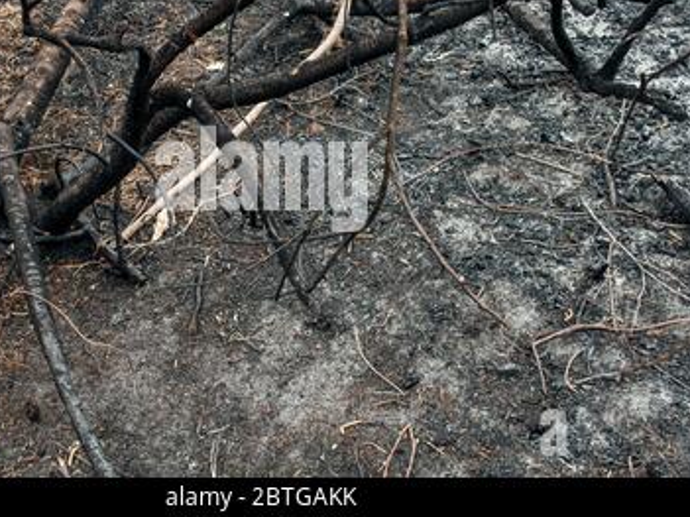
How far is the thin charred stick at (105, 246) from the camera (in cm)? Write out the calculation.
Edge pixels: (78, 219), (142, 284)
Real size: about 23.7 cm
Size in the image = sqrt((142 - 78)^2 + (284 - 219)^2) = 91 px
Focal length: about 1100 px
Depth = focal length * real size / size in the image = 1100 * 23.7 / 91 = 286.5 cm
